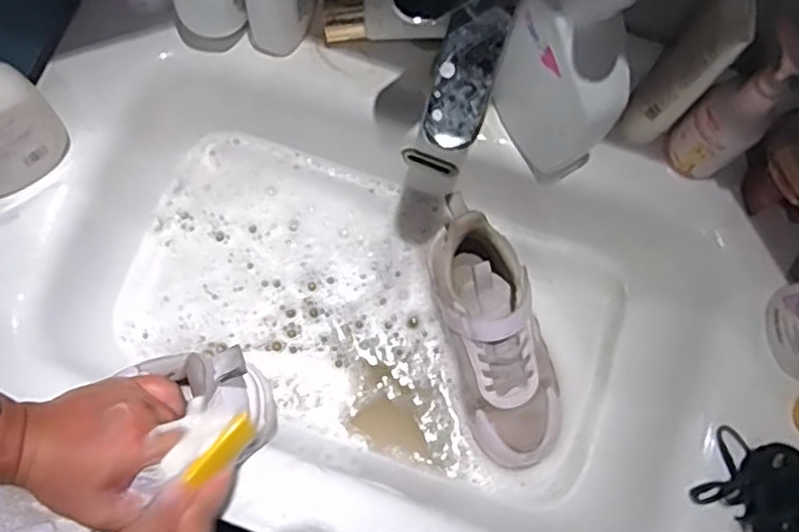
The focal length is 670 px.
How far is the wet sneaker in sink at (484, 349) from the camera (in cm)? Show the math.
Edge pixels: (456, 199), (526, 469)
Physical span ≈ 25.3 cm
Span in the image = √((526 - 456)² + (469 - 199)²) = 279 px
Distance = focal length · physical span / span in the image = 670 · 25.3 / 279 = 60.8 cm
